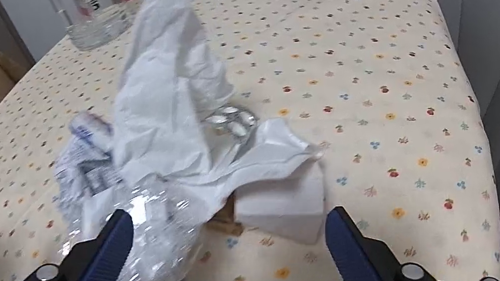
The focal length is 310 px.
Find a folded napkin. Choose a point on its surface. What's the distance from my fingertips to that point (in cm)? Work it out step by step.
Where the fingertips would meet: pixel (229, 213), depth ≈ 12.9 cm
Folded napkin: pixel (282, 206), depth ≈ 15.2 cm
Forward = object depth - fingertip depth = 15.2 - 12.9 = 2.3 cm
Right of the fingertips ≈ 2.7 cm
Down from the fingertips ≈ 0.3 cm
Straight-line distance = √(forward² + right² + down²) = √(2.3² + 2.7² + 0.3²) = 3.6 cm
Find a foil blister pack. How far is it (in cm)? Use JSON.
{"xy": [232, 124], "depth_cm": 18.6}
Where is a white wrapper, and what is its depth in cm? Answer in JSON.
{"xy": [172, 87], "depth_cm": 16.6}
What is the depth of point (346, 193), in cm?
18.7
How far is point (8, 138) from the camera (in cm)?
35.7
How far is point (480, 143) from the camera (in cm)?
17.9
